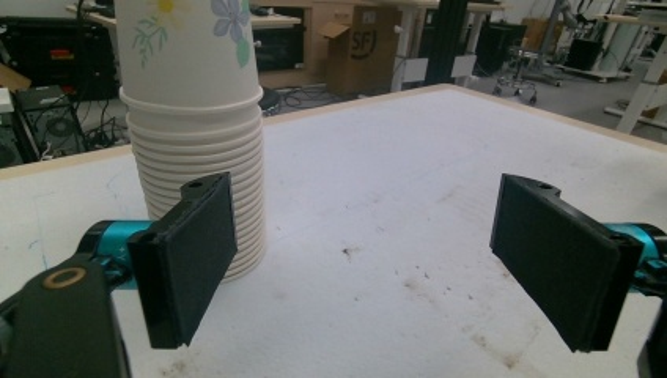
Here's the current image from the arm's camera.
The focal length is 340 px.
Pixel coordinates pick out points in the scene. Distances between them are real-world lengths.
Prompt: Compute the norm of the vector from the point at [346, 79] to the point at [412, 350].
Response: approximately 2.63 m

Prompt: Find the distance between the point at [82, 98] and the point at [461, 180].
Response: approximately 2.69 m

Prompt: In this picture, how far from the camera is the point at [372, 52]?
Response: approximately 2.64 m

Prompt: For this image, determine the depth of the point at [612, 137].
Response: approximately 0.53 m

